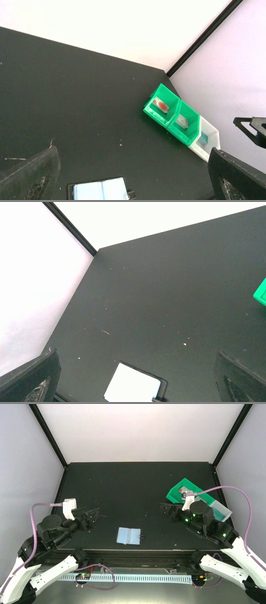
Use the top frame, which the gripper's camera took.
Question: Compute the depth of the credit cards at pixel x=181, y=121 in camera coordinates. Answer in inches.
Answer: It's 30.0 in away.

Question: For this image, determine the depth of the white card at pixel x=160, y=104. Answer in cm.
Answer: About 76.3 cm from the camera.

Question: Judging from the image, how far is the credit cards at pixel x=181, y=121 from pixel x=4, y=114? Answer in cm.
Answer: I'd say 65.7 cm.

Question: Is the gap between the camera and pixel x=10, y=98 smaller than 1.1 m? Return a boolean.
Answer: true

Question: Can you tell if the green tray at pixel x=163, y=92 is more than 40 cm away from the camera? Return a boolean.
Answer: true

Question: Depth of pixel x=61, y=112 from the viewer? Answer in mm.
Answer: Looks like 481 mm.

